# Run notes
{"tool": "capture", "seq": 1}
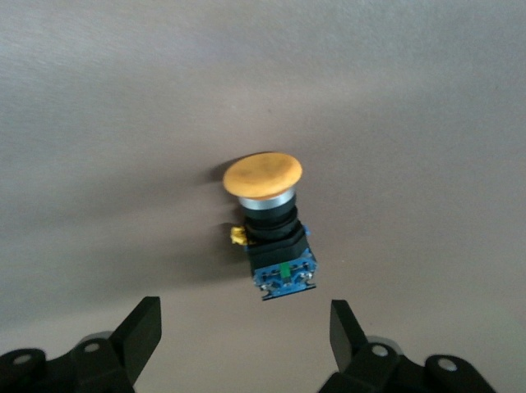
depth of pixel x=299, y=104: 0.162 m
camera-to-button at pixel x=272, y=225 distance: 0.162 m
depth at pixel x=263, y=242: 0.168 m
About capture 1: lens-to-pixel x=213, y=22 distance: 0.141 m
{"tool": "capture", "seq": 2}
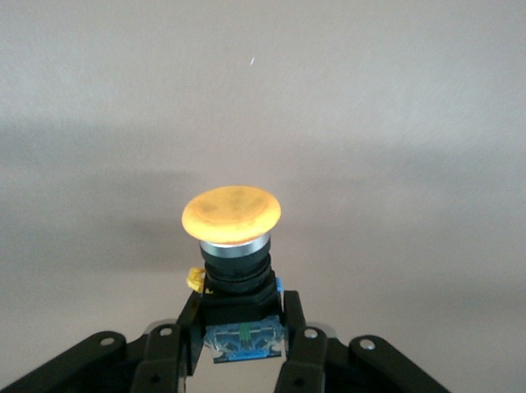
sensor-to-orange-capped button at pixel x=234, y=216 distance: 0.121 m
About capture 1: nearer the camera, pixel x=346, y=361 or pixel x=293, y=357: pixel x=346, y=361
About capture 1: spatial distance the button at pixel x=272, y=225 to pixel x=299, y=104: 0.063 m
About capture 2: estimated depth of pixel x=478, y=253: 0.294 m
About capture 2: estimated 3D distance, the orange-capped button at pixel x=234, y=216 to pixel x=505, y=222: 0.287 m
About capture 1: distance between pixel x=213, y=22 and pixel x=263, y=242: 0.108 m
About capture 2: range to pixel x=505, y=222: 0.290 m
